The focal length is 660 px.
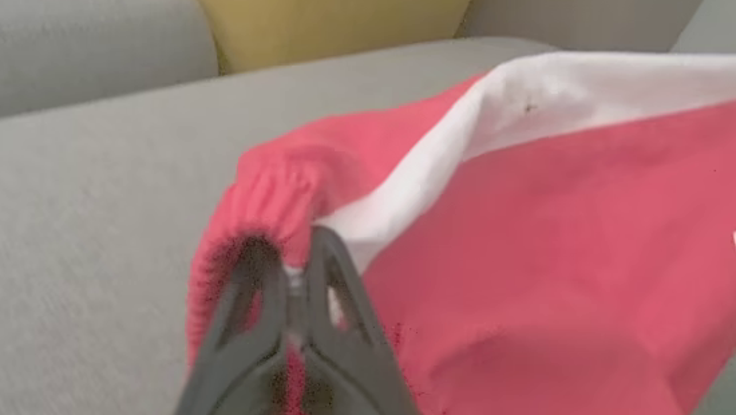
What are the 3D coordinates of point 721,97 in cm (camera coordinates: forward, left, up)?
(25.3, -13.0, 4.1)

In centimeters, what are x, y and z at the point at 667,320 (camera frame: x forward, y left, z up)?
(21.3, -9.2, -3.5)

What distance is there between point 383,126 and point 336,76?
0.375 m

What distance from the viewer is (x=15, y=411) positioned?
0.216 meters

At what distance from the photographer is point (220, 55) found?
2.218 ft

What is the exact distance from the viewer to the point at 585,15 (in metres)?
0.748

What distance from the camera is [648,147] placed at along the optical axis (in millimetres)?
238

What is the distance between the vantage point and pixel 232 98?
0.439 meters

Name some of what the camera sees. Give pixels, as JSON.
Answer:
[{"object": "garment", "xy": [573, 255]}]

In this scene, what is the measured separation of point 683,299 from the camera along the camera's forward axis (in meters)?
0.218

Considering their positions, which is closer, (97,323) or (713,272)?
(713,272)

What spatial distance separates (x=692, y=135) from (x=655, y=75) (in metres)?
0.029

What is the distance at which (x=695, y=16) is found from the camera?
2.805 feet

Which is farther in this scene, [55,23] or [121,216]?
[55,23]

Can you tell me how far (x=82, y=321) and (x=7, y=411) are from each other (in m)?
0.046

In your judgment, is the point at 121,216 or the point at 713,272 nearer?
the point at 713,272

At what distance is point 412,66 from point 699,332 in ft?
1.294

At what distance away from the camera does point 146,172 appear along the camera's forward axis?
1.121ft
